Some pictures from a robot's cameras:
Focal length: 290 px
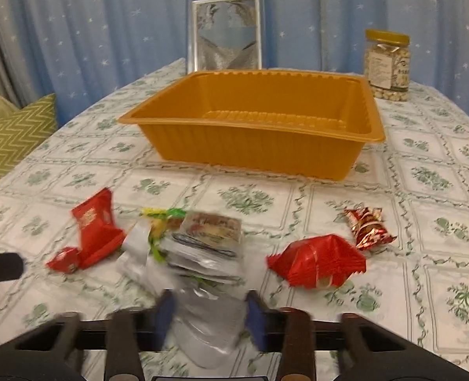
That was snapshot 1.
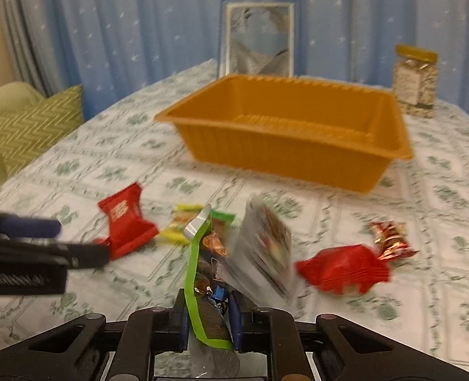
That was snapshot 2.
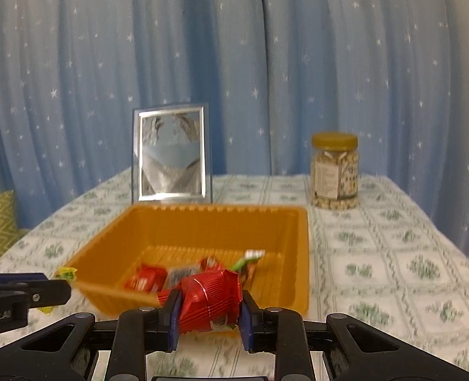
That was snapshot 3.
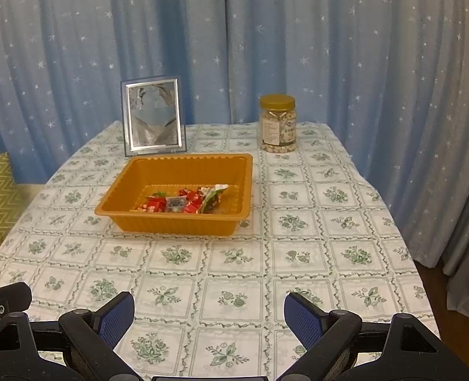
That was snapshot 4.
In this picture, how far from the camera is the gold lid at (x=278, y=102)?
Roughly 729mm

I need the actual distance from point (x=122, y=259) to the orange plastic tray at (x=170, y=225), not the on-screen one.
Roughly 103mm

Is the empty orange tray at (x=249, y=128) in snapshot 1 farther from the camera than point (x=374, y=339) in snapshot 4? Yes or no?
Yes

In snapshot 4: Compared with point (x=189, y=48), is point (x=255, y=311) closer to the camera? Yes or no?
Yes

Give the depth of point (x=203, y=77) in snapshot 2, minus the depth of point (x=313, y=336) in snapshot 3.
675mm

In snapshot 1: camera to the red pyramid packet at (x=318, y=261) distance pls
Roughly 151mm

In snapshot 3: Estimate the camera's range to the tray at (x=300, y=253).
Roughly 301mm

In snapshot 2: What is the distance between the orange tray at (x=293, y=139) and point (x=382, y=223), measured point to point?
Roughly 109mm

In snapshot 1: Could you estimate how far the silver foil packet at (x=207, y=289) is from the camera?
Roughly 153mm

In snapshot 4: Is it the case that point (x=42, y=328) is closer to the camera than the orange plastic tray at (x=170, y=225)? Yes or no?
Yes

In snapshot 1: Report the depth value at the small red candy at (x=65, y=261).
Roughly 200mm

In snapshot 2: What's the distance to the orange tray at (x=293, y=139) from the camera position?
Roughly 264mm

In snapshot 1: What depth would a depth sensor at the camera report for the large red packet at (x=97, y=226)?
Roughly 216mm

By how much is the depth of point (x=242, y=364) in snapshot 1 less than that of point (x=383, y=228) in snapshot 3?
321mm

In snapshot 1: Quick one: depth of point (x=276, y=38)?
Roughly 740mm

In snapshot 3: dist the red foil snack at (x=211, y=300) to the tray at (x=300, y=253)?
Roughly 201mm

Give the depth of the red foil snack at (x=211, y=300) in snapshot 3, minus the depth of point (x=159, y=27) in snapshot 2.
-770mm

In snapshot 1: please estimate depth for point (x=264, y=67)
Roughly 560mm

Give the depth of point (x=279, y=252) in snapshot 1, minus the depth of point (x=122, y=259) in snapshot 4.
-255mm

